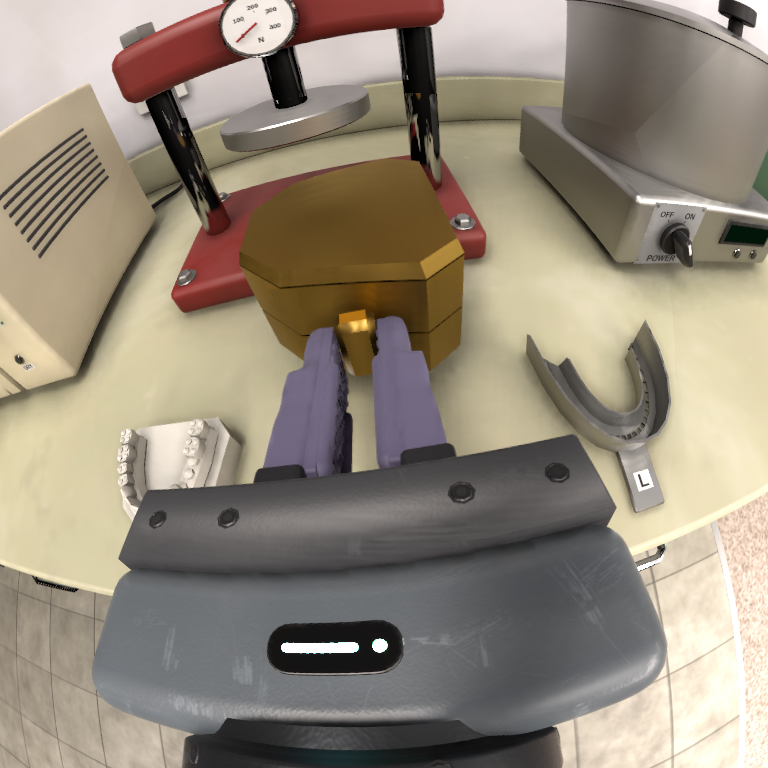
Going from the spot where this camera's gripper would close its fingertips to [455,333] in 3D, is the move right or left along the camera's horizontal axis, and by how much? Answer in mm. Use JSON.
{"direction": "right", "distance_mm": 43}

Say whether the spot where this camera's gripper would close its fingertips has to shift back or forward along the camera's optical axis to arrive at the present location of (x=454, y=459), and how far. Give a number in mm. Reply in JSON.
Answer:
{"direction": "back", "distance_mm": 86}

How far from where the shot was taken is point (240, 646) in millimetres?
41

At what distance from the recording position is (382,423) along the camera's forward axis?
0.094m

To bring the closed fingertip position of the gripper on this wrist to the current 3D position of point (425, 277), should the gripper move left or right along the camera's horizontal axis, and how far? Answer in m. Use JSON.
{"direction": "right", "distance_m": 0.024}

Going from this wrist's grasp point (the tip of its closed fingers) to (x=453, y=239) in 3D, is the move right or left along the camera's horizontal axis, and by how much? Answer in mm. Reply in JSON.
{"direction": "right", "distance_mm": 35}

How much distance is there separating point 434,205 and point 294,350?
0.325ft

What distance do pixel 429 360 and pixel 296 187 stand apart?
115 mm

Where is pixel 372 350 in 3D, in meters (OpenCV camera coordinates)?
(-0.005, -0.013, 0.147)

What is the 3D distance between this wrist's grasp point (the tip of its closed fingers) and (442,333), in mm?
37

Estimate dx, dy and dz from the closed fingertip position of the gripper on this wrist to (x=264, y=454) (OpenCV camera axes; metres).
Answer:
(-0.055, 0.051, 0.038)

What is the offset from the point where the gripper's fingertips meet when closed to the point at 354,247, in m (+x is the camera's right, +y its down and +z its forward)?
(-0.002, -0.039, -0.018)

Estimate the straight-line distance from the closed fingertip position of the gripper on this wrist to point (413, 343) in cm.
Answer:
2.3

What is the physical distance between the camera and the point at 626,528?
0.143 metres

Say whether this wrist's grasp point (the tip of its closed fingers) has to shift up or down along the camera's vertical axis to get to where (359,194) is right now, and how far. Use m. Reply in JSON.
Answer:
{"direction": "up", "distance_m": 0.076}

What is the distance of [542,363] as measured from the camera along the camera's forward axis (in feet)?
0.596

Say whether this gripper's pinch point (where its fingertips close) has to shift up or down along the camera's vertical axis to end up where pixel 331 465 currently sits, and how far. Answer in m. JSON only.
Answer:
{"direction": "down", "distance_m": 0.033}

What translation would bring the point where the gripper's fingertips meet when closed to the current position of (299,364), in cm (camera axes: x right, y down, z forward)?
(-4.2, 0.1, 6.8)

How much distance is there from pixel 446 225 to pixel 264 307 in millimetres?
93

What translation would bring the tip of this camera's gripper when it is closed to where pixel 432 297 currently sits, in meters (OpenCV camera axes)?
(0.028, -0.020, -0.014)
